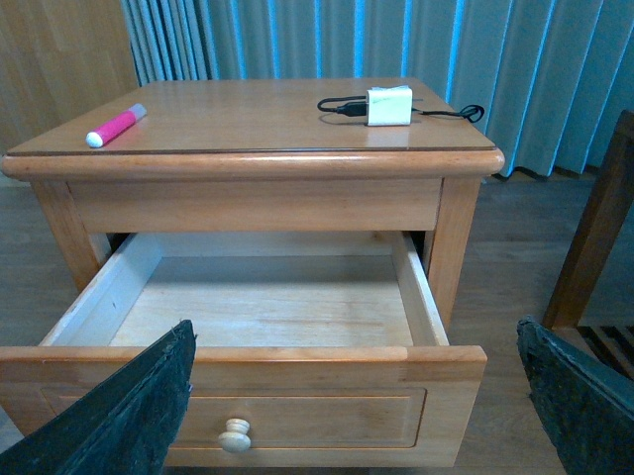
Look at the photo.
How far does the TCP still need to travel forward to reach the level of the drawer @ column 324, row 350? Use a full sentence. Looking down the gripper's axis, the fingertips are behind the drawer @ column 324, row 350 by 0.131 meters.
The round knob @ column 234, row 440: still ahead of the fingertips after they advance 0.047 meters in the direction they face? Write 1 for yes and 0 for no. 1
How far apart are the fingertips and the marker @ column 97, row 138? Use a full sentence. The marker @ column 97, row 138 sits 0.383 meters from the gripper's fingertips.
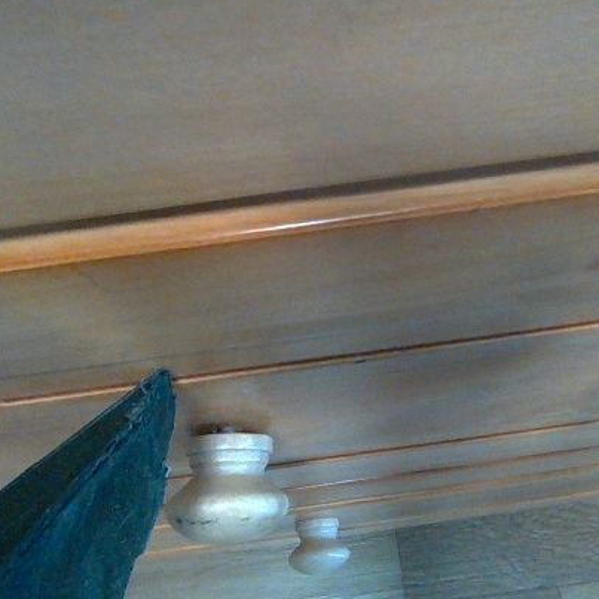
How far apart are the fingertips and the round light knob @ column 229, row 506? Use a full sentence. The round light knob @ column 229, row 506 sits 0.042 meters from the gripper's fingertips.
